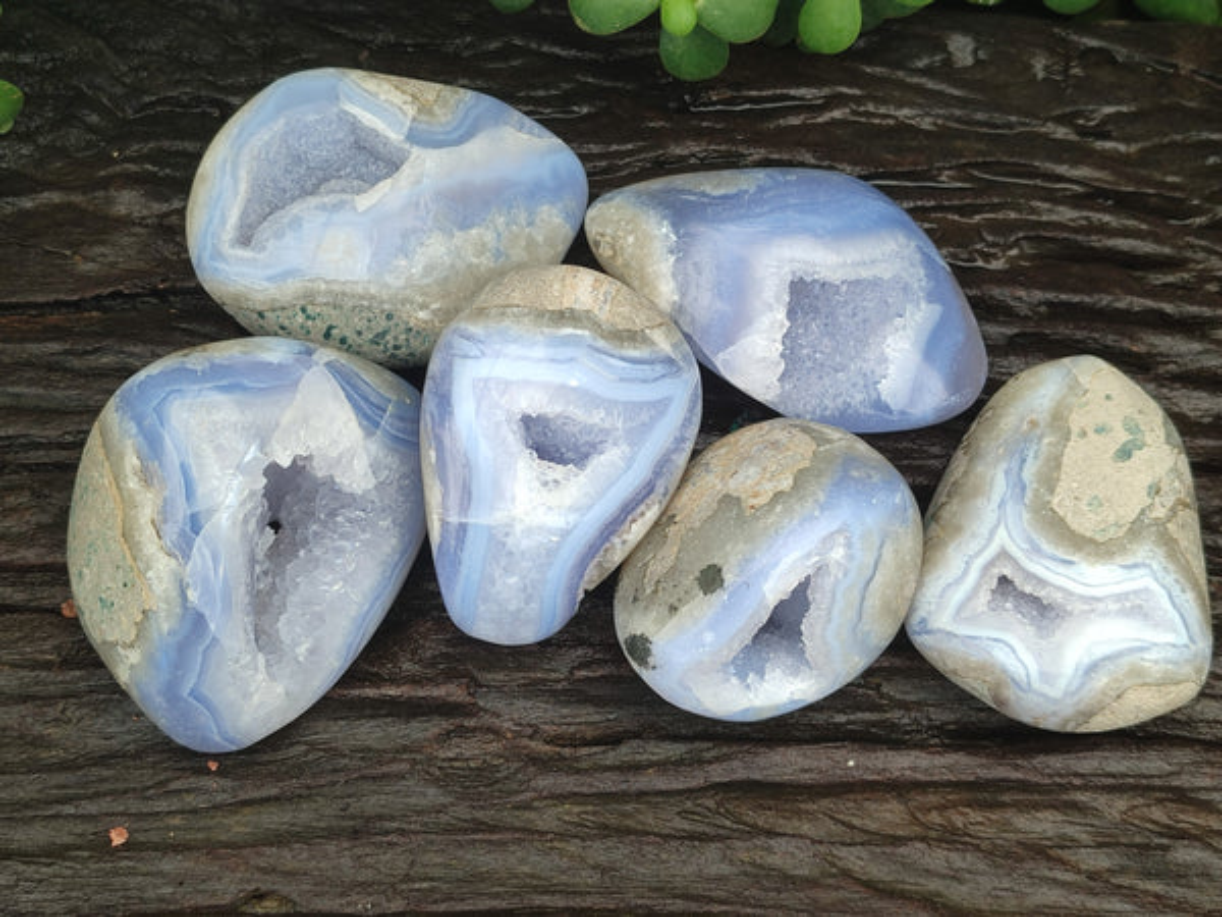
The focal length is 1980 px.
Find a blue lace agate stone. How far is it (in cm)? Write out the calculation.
Position in the image: (243, 530)
Endpoints: (161, 726), (320, 351)
Size in the image = sqrt((320 - 161)^2 + (726 - 351)^2) = 407 px
True size ≈ 7.2 cm
Depth = focal length * true size / size in the image = 1980 * 7.2 / 407 = 35.0 cm
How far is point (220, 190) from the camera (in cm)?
36.3
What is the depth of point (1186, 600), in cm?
35.1
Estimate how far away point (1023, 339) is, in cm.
38.7
